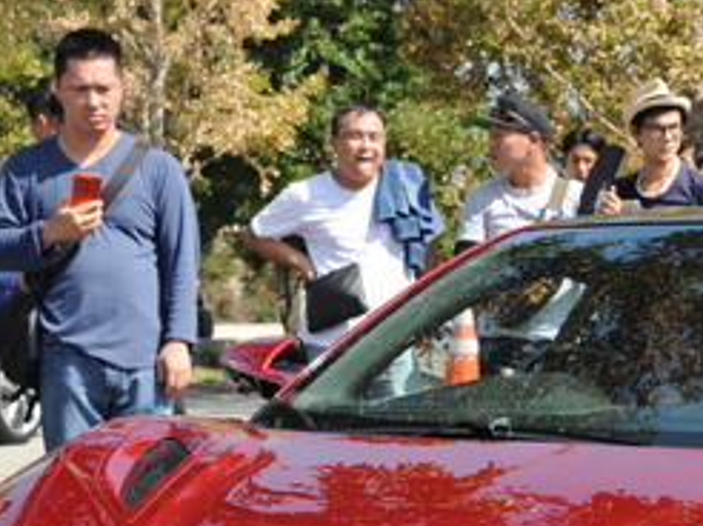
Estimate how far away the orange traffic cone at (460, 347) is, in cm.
460.4
